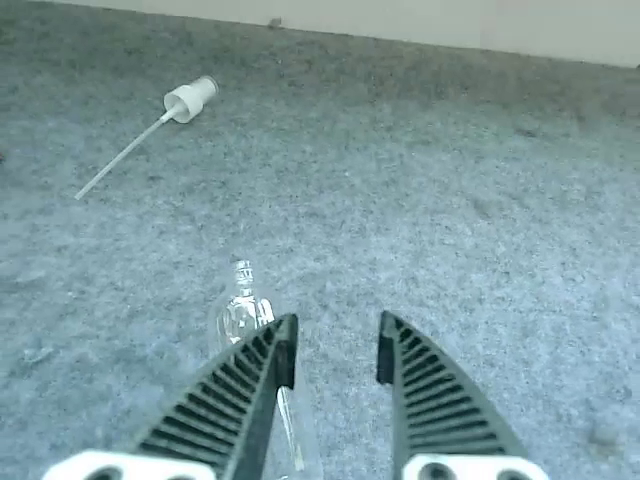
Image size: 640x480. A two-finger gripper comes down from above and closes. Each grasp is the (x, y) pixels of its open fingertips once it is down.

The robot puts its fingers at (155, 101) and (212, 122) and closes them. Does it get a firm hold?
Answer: Yes

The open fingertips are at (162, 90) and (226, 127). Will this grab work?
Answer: Yes

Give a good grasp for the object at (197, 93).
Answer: [[161, 100], [205, 127]]

